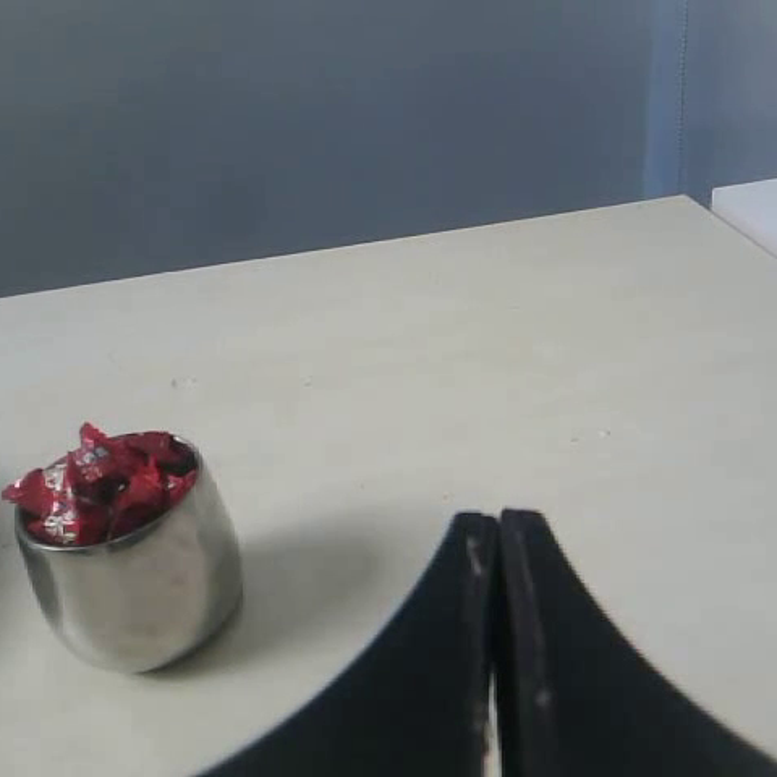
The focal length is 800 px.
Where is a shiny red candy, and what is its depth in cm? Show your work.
Position in the image: (102, 492)
Edges: (79, 449), (136, 528)
Span in pixels = √((136 − 79)² + (528 − 449)²) = 97 px
Physical span ≈ 3.8 cm
Distance from the camera = focal length × physical span / span in pixels = 800 × 3.8 / 97 = 31.3 cm
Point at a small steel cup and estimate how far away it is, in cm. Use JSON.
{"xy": [135, 599], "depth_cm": 30.3}
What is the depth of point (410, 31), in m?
0.769
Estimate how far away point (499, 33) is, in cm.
78.6
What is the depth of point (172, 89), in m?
0.756
